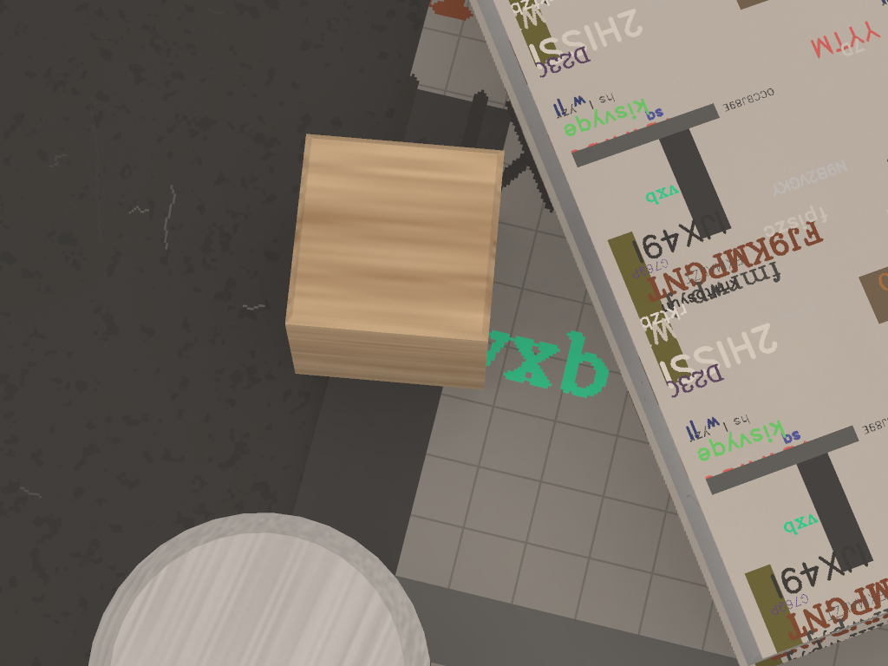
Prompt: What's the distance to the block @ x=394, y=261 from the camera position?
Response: 47.4 centimeters

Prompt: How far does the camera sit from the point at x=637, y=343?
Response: 48.3 centimeters

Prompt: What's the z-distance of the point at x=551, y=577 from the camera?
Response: 49.8 centimeters

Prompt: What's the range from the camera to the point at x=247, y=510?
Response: 50.3 centimeters

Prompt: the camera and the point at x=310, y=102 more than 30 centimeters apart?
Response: Yep

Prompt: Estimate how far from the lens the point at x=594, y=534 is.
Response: 50.1 centimeters

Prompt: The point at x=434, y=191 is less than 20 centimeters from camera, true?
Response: Nope

